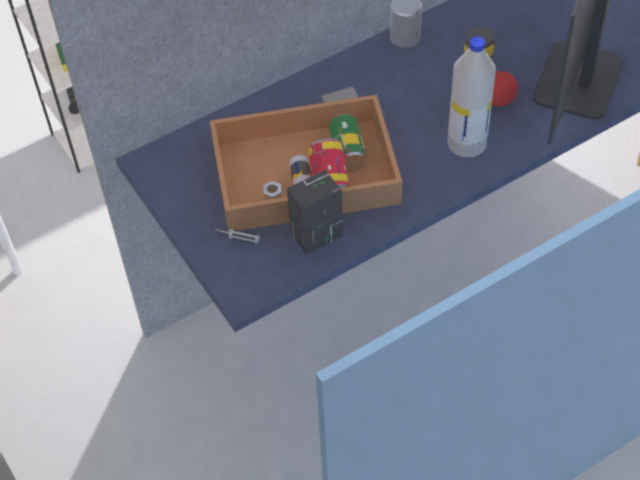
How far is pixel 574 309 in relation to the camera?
7.673 feet

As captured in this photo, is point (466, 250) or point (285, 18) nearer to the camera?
point (285, 18)

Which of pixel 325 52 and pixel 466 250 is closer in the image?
pixel 325 52

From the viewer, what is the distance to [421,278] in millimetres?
3583

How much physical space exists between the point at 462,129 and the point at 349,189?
291 mm

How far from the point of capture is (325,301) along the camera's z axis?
3.54 m

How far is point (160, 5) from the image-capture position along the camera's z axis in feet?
8.56

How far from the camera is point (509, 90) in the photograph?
104.89 inches

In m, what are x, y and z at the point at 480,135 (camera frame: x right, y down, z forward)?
(0.352, -0.229, 2.580)

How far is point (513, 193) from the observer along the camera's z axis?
377.0 centimetres

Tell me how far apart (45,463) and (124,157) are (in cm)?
104.8

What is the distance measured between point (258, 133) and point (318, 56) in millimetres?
455

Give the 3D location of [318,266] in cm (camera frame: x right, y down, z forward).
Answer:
(-0.3, 5.6, 246.4)

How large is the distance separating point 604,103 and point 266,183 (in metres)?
0.80

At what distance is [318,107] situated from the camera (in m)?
2.63

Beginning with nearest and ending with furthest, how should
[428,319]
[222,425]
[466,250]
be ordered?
[428,319] < [222,425] < [466,250]

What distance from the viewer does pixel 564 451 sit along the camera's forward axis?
296.2cm
